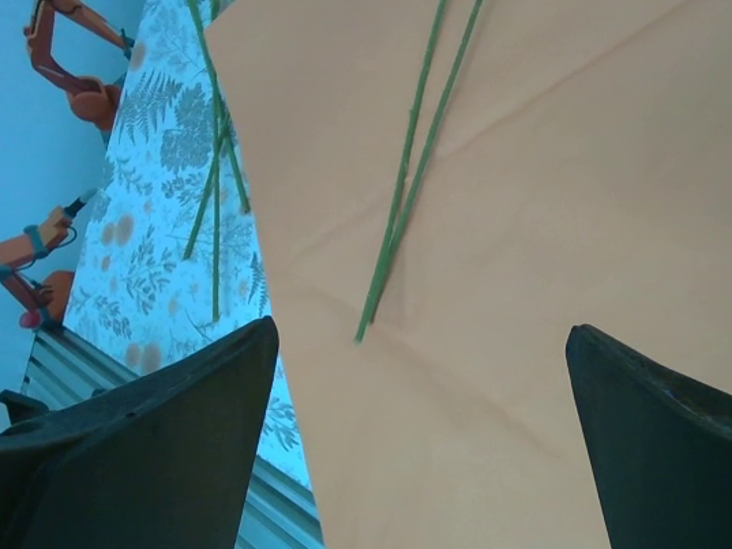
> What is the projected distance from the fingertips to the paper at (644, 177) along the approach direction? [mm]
161 mm
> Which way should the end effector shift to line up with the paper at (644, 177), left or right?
Right
